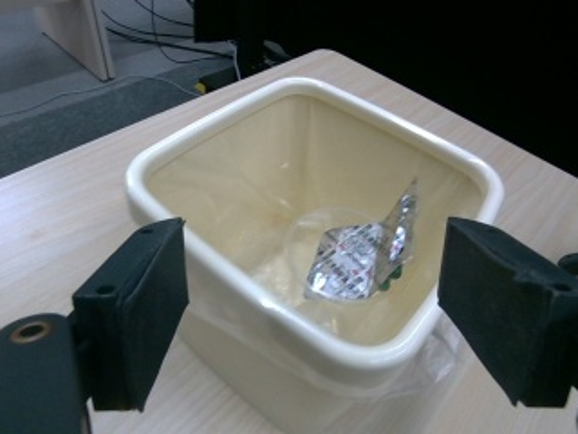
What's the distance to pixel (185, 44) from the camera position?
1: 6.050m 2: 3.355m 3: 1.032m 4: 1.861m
4: 1.861m
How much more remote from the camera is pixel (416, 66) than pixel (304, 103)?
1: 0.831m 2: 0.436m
1: 0.831m
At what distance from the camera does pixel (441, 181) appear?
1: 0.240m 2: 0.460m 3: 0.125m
1: 0.240m
